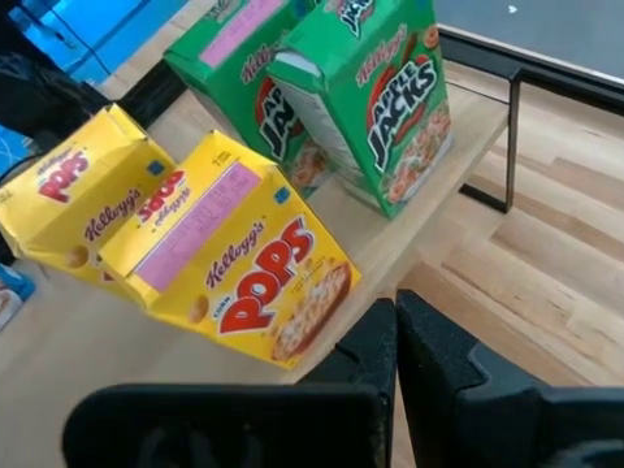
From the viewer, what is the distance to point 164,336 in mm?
298

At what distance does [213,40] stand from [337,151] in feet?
0.263

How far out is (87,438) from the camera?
0.039m

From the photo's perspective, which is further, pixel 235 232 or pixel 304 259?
pixel 304 259

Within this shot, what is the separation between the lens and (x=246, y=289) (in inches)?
7.42

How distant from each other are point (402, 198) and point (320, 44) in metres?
0.118

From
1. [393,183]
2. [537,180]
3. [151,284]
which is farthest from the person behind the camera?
[537,180]

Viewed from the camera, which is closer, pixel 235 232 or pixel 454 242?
pixel 235 232

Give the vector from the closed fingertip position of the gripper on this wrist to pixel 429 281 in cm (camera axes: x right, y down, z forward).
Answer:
(9.2, 2.7, 28.9)

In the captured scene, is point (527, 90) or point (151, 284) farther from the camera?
point (527, 90)

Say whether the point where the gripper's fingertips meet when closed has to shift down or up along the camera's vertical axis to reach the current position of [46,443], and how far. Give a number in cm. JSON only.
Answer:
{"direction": "down", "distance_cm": 12.0}

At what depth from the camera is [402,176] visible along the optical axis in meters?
0.251

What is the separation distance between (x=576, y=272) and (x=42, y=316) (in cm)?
61.9

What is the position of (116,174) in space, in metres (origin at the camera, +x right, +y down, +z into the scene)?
(-0.089, -0.027, 0.203)

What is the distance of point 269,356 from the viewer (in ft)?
0.743

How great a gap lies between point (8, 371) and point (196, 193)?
11.02 inches

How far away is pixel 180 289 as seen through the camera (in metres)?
0.161

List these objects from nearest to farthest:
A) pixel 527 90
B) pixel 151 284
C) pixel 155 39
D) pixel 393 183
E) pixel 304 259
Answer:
1. pixel 151 284
2. pixel 304 259
3. pixel 393 183
4. pixel 527 90
5. pixel 155 39

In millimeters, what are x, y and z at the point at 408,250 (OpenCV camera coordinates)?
(62, 10, 263)

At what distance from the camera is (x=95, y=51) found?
9.569 ft

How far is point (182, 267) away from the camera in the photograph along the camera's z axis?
0.158 metres

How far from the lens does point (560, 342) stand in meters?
0.330

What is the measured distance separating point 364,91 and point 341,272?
3.91 inches

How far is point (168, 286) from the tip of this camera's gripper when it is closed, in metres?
0.088

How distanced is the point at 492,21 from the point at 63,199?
1926 millimetres

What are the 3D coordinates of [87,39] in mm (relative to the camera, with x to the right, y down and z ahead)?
(-1475, -1287, 2930)

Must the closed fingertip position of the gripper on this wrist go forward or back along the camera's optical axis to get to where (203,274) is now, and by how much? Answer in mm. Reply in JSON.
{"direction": "forward", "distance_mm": 60}
